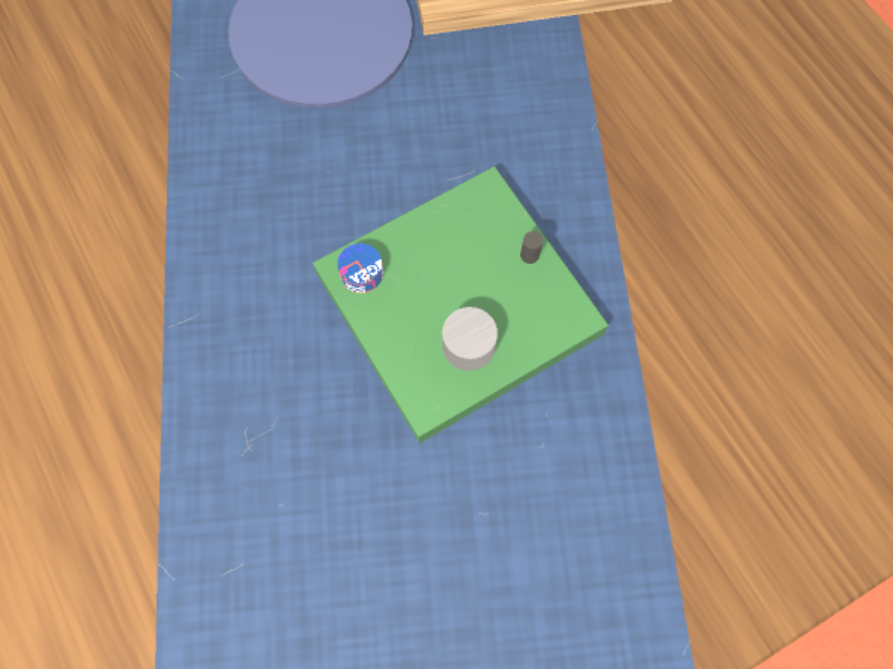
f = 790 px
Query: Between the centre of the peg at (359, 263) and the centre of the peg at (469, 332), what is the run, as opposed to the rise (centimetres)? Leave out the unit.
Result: 6.3
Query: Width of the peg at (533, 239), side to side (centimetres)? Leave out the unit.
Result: 0.9
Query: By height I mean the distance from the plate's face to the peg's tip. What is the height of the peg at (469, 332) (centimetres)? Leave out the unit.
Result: 1.7
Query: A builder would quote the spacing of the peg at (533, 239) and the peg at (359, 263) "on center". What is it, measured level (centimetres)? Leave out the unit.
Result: 8.2
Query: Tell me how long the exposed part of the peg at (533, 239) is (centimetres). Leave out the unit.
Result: 1.6
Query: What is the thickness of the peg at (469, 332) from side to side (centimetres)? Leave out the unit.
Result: 2.5
